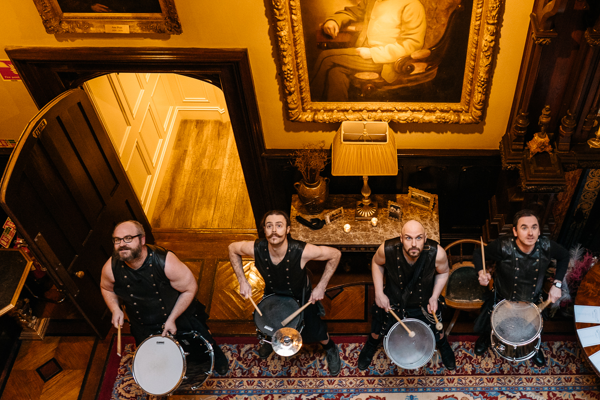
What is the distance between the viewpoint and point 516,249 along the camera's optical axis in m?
3.92

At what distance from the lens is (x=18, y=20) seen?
169 inches

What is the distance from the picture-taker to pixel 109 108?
224 inches

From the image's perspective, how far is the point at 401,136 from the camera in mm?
4809

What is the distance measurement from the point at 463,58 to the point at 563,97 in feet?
2.73

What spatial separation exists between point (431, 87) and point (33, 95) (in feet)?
10.6

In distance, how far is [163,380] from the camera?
3.92 metres

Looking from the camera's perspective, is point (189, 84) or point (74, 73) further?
point (189, 84)

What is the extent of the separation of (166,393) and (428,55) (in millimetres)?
3202

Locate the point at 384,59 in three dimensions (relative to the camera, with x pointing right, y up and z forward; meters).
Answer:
(0.67, 1.10, 4.30)

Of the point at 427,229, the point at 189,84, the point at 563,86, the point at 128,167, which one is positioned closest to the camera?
the point at 563,86

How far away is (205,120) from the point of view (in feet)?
25.5

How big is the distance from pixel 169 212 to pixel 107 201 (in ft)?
4.43

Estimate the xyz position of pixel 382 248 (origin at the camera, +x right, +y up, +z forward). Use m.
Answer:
(0.61, -0.36, 3.97)

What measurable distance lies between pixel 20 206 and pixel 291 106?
215 centimetres

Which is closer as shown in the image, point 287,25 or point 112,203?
point 287,25

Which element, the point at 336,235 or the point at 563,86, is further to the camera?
the point at 336,235

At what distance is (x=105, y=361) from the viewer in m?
4.95

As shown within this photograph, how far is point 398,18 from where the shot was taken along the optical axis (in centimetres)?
406

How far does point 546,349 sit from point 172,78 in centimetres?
555

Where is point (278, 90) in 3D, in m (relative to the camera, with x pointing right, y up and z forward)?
(-0.17, 0.91, 4.62)

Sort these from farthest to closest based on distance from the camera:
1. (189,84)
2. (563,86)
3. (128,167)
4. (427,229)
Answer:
(189,84), (128,167), (427,229), (563,86)

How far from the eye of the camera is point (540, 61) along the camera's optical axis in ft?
12.7
